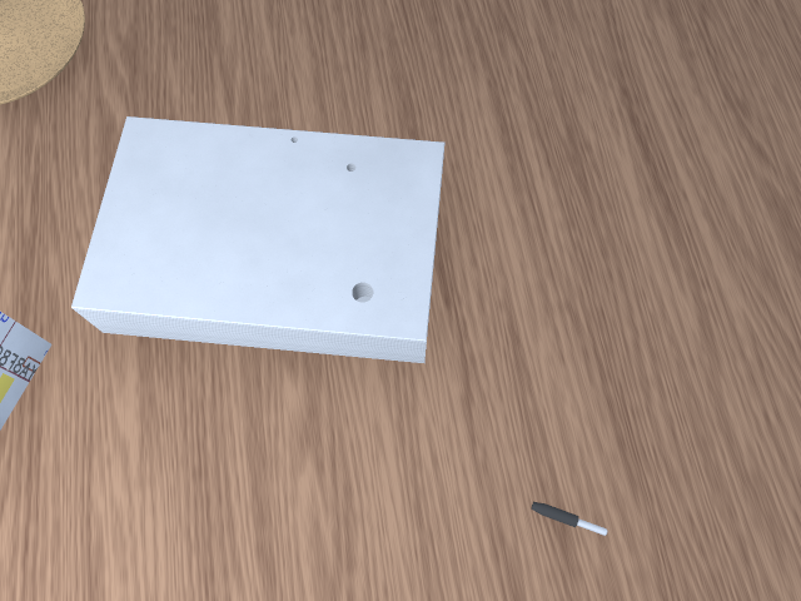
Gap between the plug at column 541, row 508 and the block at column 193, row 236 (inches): 4.2 in
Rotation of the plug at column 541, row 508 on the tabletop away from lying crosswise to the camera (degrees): 20 degrees
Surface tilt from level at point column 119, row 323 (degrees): 90 degrees
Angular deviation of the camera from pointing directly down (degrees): 21 degrees
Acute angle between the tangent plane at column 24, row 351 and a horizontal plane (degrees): 90 degrees
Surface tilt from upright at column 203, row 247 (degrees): 90 degrees
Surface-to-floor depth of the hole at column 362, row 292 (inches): 0.9 in
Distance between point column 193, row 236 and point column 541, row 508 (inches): 10.6 in
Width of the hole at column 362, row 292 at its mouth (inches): 0.5 in
